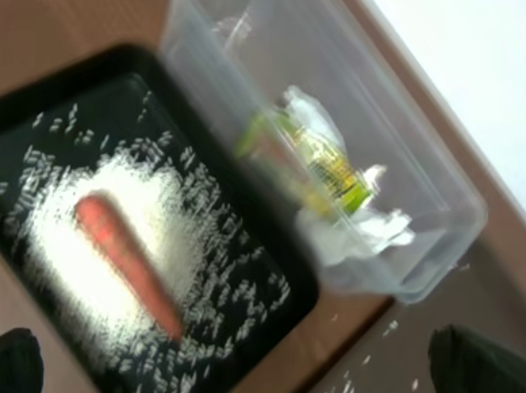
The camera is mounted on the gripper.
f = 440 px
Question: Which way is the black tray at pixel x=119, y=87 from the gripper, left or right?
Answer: left

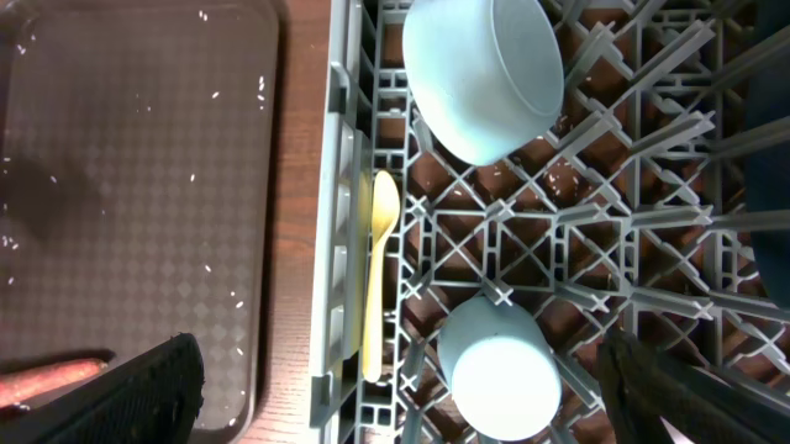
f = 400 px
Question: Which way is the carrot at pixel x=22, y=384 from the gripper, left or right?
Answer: left

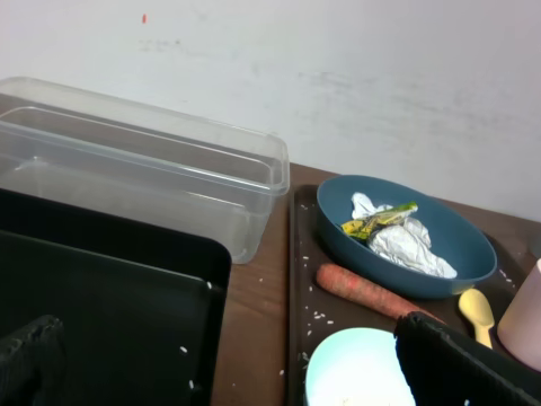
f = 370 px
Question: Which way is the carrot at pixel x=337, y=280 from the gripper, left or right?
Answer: right

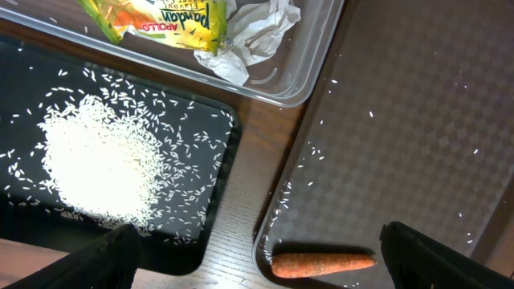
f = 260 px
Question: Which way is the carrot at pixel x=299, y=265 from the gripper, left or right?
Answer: right

